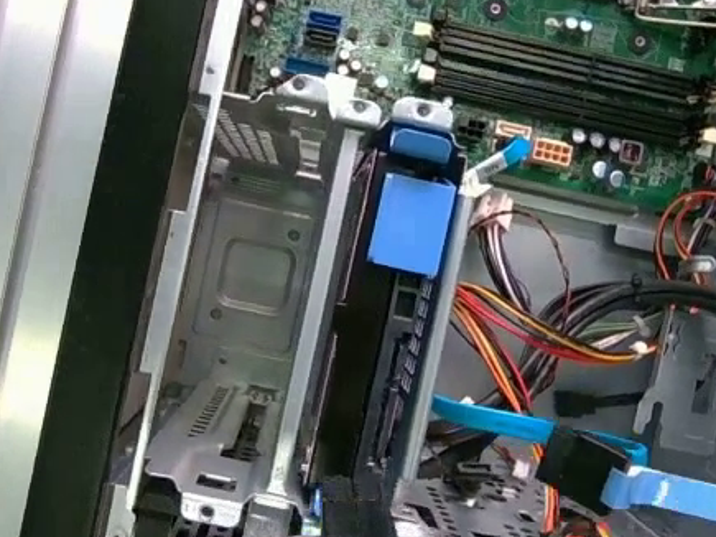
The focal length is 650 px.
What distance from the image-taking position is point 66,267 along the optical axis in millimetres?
334

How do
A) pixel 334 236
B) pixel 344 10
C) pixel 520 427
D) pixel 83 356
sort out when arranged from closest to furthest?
1. pixel 83 356
2. pixel 334 236
3. pixel 520 427
4. pixel 344 10

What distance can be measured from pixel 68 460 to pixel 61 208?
0.204 meters

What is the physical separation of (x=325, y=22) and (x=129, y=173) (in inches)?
7.23

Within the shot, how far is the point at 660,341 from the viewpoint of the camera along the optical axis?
29.2 cm

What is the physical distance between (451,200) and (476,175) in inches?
3.79

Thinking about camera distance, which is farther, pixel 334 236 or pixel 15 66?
pixel 15 66

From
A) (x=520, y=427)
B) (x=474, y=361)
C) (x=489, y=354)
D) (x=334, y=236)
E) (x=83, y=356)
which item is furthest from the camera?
(x=474, y=361)

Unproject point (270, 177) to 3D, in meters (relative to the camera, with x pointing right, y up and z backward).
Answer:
(-0.045, 0.047, -0.332)

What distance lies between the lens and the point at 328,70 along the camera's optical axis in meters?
0.316

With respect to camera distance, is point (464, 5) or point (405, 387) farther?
point (464, 5)

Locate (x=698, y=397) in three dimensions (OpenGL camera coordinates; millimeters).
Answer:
(149, -56, -296)

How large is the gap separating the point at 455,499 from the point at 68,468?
0.598 feet

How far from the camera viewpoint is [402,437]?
0.653ft

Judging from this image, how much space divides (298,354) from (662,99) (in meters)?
0.244

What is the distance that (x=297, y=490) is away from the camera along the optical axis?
189mm

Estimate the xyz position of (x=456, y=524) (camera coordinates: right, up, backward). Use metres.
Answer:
(0.038, -0.101, -0.261)

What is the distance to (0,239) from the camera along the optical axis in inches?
12.99

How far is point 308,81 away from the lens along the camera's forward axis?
181 mm

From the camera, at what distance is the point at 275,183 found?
33.3 centimetres

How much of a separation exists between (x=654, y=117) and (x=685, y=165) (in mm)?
30

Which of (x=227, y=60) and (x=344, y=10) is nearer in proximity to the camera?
(x=227, y=60)

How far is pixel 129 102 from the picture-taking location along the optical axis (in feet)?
0.535
